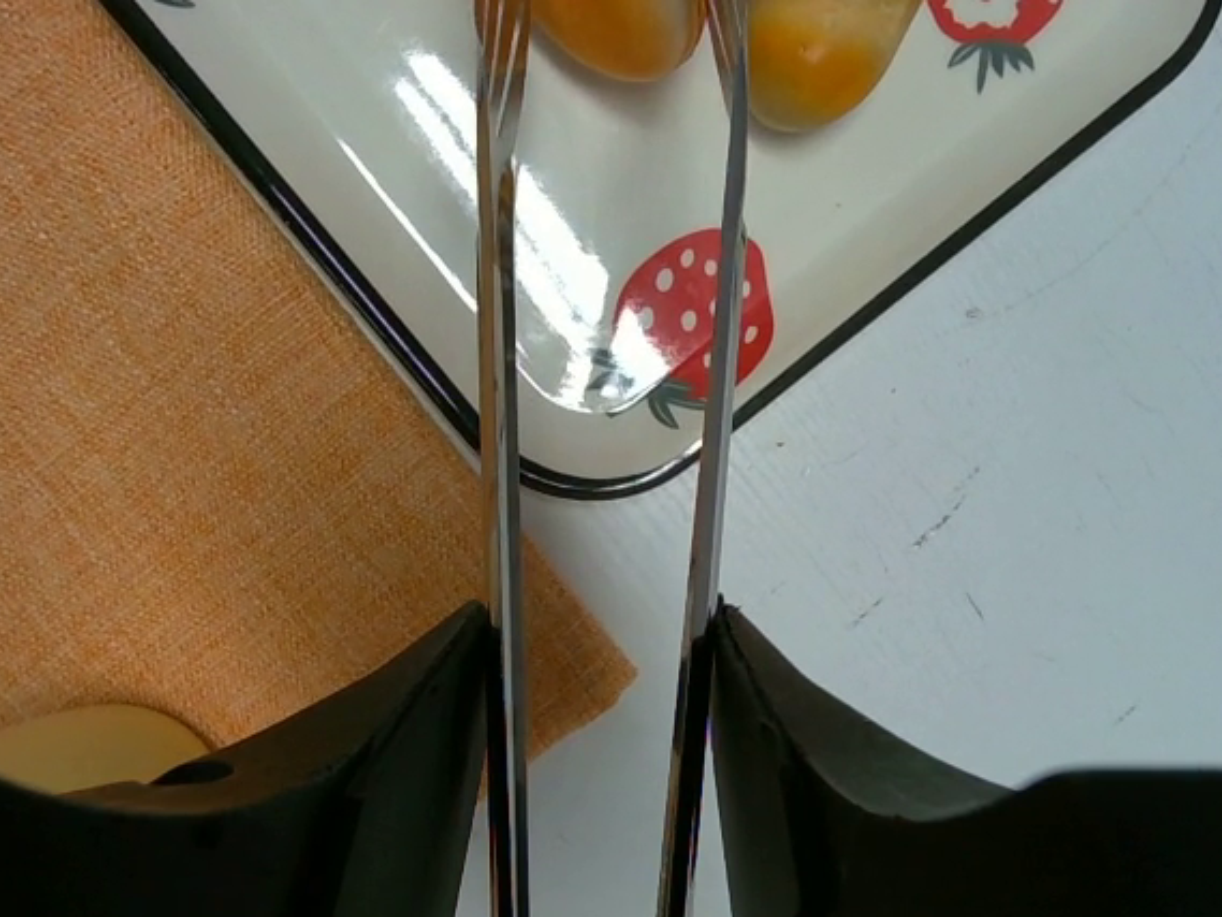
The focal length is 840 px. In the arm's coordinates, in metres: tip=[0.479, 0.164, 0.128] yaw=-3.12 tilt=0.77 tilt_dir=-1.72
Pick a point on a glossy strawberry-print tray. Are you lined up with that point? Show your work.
Glossy strawberry-print tray: at (338, 106)
Where the gripper would land if it went straight down: (557, 538)
Gap right in the picture ≈ -0.059 m
Gap up in the picture ≈ 0.118 m
Picture right, in the arm's axes = (cos(yaw), sin(yaw)) = (cos(-3.12), sin(-3.12)) = (-1.000, -0.022)
Picture up, in the arm's axes = (-sin(yaw), cos(yaw)) = (0.022, -1.000)
Move = gap right * picture right + gap up * picture up = -0.059 * (-1.000, -0.022) + 0.118 * (0.022, -1.000) = (0.062, -0.117) m
Goal = tip + move = (0.479, 0.164) + (0.062, -0.117) = (0.541, 0.047) m
Distance to move = sqrt(0.062^2 + (-0.117)^2) = 0.132 m
Lined up (within 0.02 m)? 0.132 >= 0.02, so no
